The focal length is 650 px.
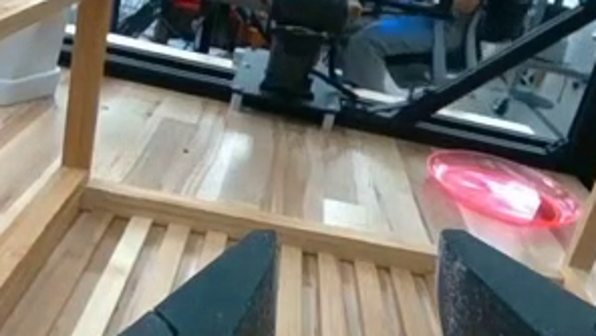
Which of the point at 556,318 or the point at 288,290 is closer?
the point at 556,318

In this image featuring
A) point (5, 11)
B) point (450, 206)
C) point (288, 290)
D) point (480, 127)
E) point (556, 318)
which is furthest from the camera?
point (480, 127)

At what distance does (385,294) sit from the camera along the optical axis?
0.455 meters

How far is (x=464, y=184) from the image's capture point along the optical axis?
0.680 meters

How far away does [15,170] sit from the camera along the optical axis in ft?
1.672

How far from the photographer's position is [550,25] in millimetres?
744

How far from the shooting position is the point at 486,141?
79.8 centimetres

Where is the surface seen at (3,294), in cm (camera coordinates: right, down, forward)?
(-15.6, 6.7, 34.7)

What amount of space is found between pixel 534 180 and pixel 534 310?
0.705 metres

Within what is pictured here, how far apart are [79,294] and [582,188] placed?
1.968ft

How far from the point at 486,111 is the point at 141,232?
531 mm

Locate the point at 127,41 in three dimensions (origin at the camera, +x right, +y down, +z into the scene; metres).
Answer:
(-0.225, -0.168, 0.859)

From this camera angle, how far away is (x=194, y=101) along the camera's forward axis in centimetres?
74.6

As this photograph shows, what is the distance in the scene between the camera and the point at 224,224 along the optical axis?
48.4 cm

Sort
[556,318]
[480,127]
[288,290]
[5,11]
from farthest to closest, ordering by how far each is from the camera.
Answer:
[480,127] > [288,290] > [5,11] > [556,318]

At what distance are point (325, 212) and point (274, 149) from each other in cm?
13.2

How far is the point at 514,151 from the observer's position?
0.800m

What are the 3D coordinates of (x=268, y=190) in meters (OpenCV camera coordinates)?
(-0.025, 0.019, 0.576)

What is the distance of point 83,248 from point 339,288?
172 mm

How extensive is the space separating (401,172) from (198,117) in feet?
0.738

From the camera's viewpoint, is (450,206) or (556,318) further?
(450,206)

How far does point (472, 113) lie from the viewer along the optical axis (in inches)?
32.71
